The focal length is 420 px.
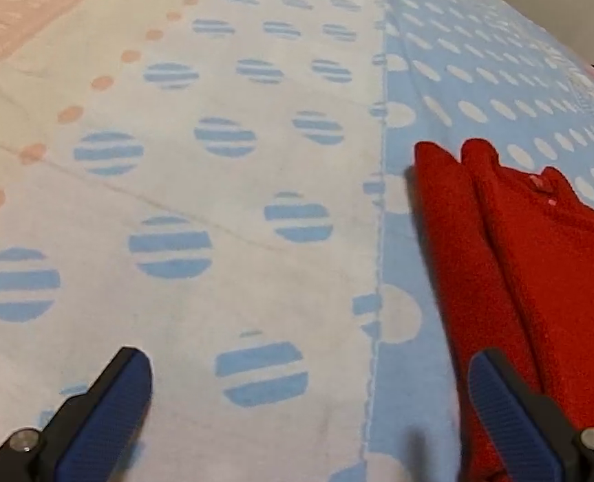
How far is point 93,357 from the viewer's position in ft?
0.371

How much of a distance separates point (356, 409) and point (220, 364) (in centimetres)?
4.8

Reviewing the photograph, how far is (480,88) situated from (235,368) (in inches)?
14.73

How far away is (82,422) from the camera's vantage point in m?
0.075

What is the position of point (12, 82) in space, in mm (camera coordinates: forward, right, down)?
(165, -143, -79)

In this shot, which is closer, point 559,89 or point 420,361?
point 420,361

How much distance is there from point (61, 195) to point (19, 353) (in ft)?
0.210

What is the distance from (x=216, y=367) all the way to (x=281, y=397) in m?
0.023

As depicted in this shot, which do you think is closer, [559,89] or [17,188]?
[17,188]

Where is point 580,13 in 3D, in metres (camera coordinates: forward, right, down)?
(1.542, 1.433, -1.158)

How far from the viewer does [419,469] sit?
12.6cm

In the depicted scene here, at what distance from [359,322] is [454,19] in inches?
21.95

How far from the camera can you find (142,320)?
0.415 feet

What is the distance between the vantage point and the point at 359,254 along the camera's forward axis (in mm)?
178

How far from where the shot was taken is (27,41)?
0.186 m

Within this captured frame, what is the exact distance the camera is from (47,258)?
0.125m

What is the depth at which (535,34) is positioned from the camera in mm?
818

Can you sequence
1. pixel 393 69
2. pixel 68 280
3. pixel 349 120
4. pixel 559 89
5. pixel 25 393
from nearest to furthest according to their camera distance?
pixel 25 393 → pixel 68 280 → pixel 349 120 → pixel 393 69 → pixel 559 89

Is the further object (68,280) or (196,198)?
(196,198)

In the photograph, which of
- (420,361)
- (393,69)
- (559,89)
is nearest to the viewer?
(420,361)

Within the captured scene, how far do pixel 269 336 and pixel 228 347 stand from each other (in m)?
0.015

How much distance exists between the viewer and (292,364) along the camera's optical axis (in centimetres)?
13.7

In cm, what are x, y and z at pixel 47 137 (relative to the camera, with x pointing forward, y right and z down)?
(15.5, -10.8, -4.5)
